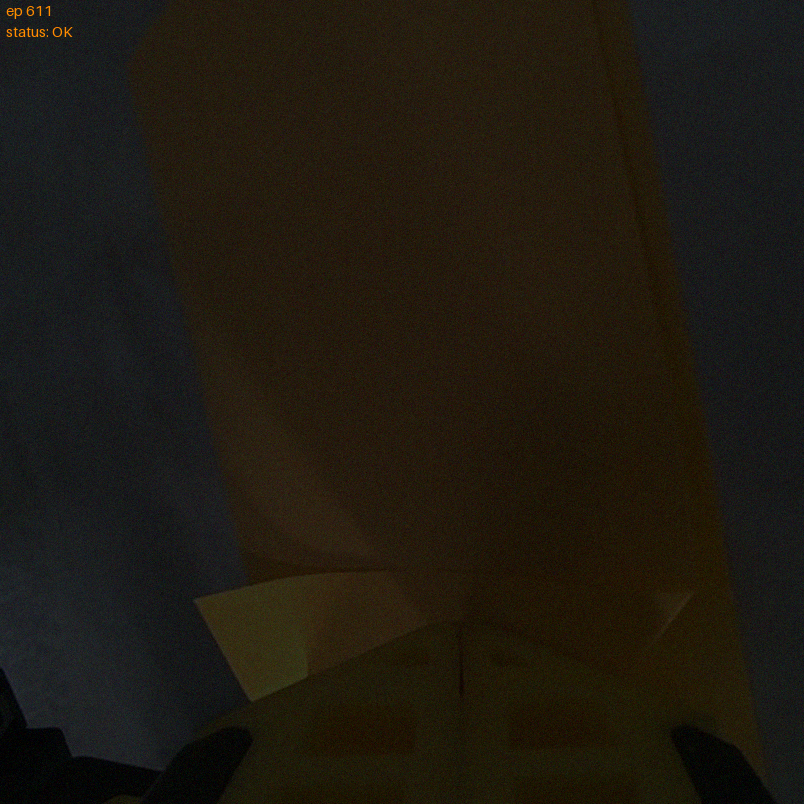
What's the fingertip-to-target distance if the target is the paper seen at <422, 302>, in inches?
2.0
